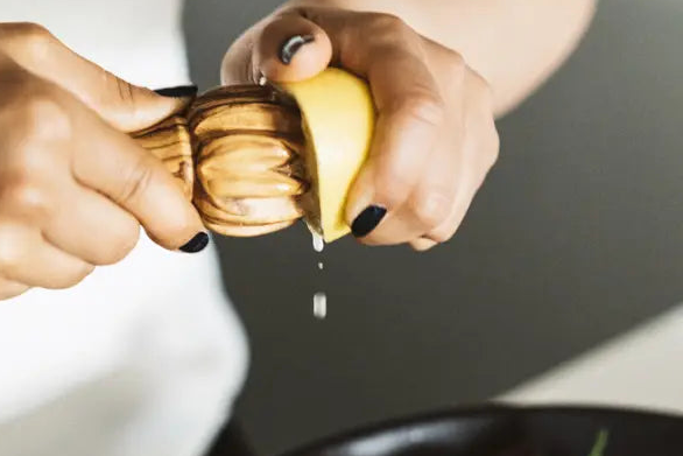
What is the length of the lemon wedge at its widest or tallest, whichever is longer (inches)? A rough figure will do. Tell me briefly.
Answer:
Maybe 2 inches.
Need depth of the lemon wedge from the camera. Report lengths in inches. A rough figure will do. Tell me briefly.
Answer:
I'd say 22 inches.
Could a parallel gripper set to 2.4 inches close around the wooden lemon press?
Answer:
Yes
